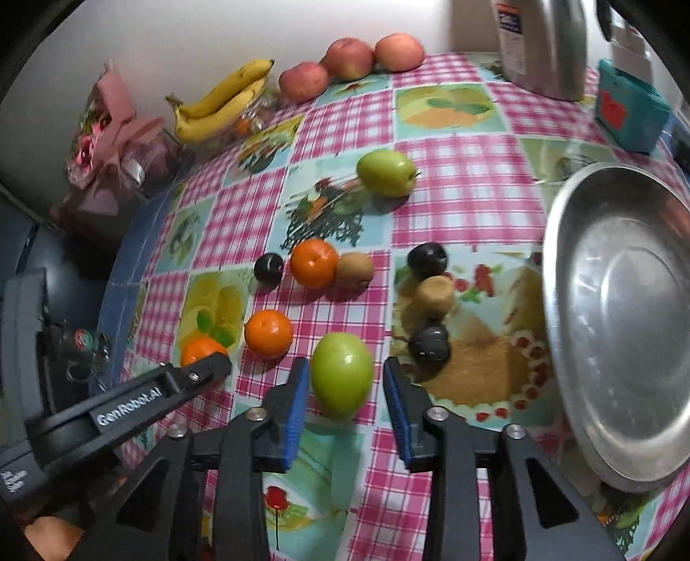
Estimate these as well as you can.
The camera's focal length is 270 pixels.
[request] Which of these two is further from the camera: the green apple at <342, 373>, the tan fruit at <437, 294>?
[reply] the tan fruit
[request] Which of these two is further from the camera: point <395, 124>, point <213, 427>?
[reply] point <395, 124>
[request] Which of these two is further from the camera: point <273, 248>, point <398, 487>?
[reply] point <273, 248>
